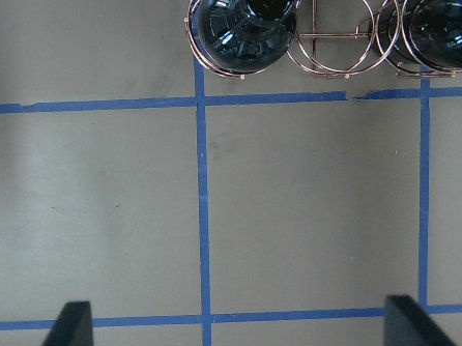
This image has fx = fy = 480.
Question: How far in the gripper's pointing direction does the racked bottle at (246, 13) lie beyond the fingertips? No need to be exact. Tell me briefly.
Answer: 10 cm ahead.

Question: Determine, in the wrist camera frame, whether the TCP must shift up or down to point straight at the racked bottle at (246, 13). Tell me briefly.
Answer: Up, toward the racked bottle at (246, 13).

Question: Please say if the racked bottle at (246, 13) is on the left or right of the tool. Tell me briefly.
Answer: That's right.

